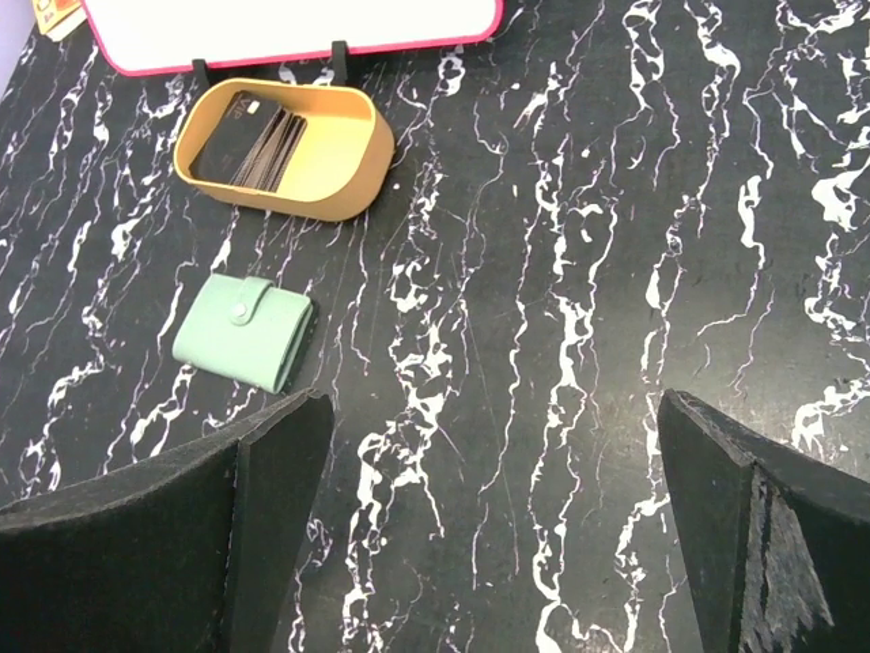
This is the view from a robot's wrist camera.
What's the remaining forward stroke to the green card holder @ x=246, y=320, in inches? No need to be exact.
Something like 9 in.
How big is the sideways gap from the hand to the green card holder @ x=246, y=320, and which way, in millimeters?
Looks like 206 mm left.
